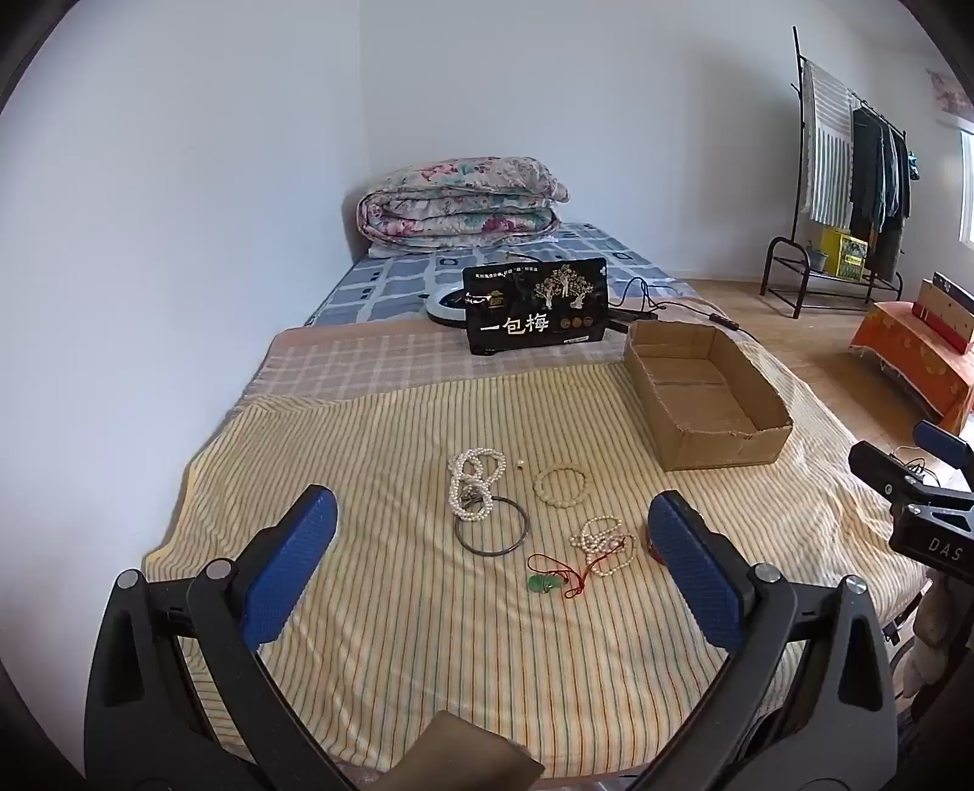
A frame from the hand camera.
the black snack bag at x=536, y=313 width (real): 14.0cm
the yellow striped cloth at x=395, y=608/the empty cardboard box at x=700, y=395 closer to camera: The yellow striped cloth
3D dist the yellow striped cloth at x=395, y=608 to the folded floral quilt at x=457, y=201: 121.8cm
